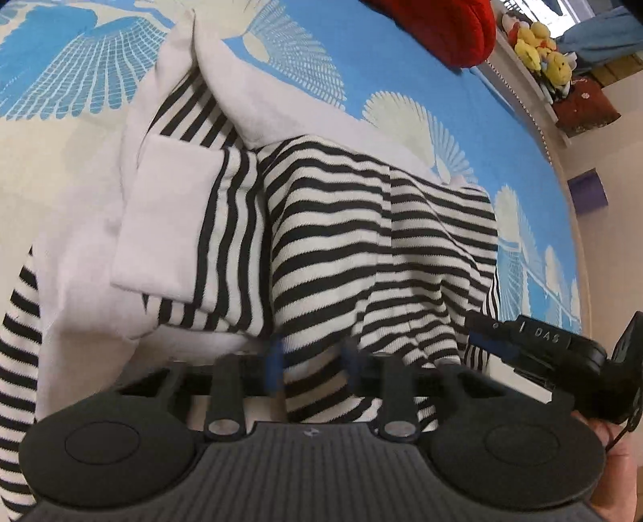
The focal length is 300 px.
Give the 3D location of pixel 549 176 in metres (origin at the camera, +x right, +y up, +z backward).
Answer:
(0.899, 0.359, -0.850)

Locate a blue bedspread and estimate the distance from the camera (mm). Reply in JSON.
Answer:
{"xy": [382, 52], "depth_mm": 389}

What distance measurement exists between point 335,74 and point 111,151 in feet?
0.883

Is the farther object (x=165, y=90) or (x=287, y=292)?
(x=165, y=90)

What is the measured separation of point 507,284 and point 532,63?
110.2 centimetres

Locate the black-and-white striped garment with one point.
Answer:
(361, 240)

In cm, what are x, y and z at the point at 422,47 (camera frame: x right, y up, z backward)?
(23.7, 49.4, -49.9)

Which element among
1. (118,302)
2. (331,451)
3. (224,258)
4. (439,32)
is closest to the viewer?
(331,451)

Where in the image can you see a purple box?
[588,192]

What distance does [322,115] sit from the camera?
0.257m

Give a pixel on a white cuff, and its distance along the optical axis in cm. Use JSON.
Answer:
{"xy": [168, 217], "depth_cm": 17.5}

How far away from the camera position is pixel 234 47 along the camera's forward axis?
0.770ft

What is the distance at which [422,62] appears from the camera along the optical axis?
466mm

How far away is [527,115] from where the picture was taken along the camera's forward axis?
3.091 ft

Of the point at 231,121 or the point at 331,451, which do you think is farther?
the point at 231,121

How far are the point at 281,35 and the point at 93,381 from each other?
1.268 feet

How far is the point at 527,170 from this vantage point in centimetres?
65.5

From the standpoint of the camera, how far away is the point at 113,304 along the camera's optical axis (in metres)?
0.148

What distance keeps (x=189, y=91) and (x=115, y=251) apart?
0.144 meters

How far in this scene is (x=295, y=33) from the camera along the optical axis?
0.290m

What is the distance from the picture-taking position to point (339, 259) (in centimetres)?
16.7

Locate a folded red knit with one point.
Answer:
[442, 24]
